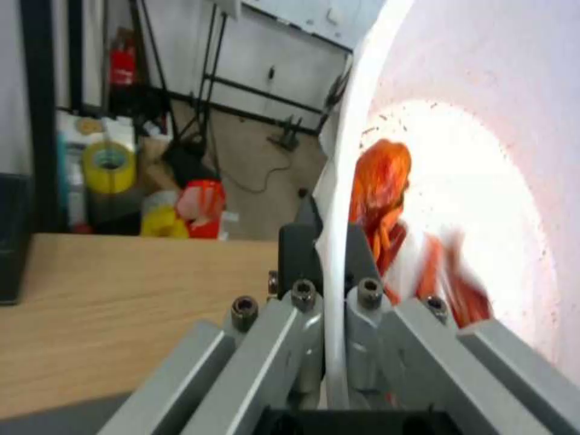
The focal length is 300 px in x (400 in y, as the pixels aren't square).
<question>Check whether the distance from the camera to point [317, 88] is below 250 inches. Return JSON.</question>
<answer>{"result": true}</answer>
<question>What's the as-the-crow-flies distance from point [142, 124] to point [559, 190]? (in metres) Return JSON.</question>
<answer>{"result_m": 2.119}</answer>
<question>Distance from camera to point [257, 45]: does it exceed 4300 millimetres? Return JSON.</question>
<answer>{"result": false}</answer>
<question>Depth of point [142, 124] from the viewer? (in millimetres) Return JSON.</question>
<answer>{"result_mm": 1924}</answer>
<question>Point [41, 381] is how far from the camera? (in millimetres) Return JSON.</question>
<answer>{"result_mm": 395}</answer>
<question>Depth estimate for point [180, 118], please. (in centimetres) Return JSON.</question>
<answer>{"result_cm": 252.9}</answer>
